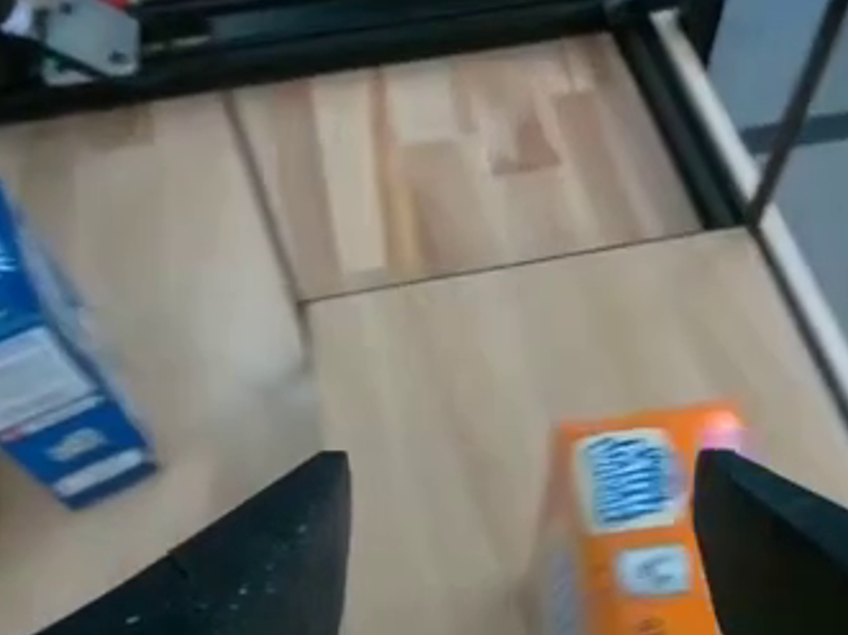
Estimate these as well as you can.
The orange cereal box at (644, 590) sideways from the fingers: how far?
Right: 23 mm.
For this image, determine the depth of the orange cereal box at (644, 590).
About 160 mm.
Tell me the up/down offset of the orange cereal box at (644, 590) relative to the end effector's line of sight in the wrist image.
Down: 43 mm.
